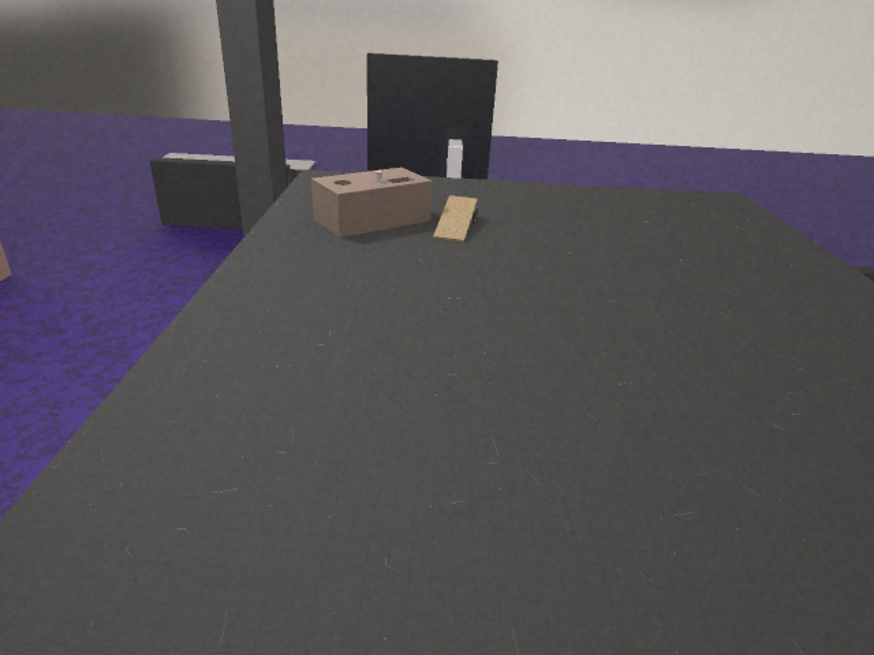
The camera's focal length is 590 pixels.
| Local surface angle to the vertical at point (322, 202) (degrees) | 0 |
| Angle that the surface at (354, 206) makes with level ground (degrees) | 90 |
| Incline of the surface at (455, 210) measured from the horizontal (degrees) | 13 |
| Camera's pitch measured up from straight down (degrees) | 61 |
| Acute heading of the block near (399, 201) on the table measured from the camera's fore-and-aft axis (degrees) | 53 |
